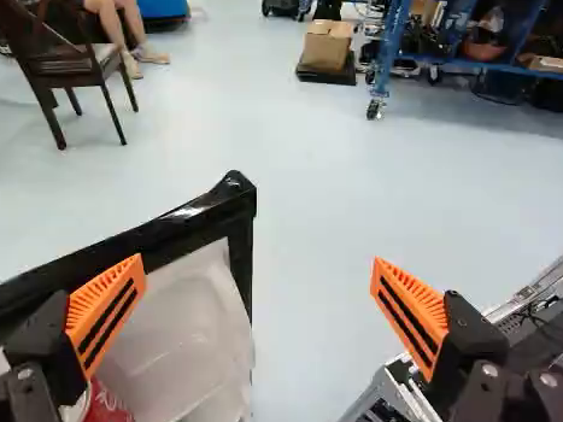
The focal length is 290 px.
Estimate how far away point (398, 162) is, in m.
1.612
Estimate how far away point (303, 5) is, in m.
3.862
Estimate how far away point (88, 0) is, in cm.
215.1
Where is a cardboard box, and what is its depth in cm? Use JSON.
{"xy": [328, 37], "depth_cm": 235.7}
